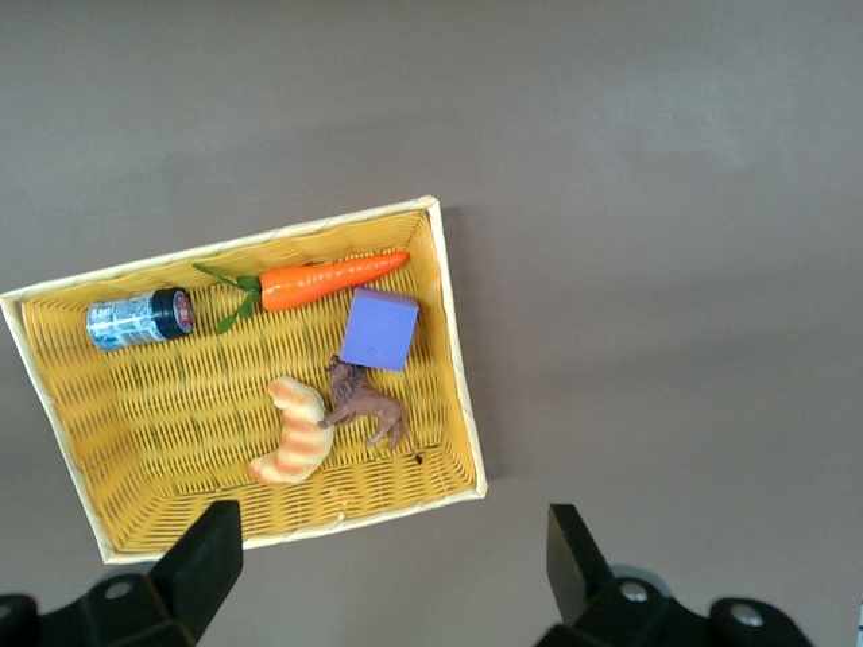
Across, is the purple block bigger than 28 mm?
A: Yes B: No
A
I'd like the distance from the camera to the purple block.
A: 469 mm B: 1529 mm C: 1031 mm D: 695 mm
A
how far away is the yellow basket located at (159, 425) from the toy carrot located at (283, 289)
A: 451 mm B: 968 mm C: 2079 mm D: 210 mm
D
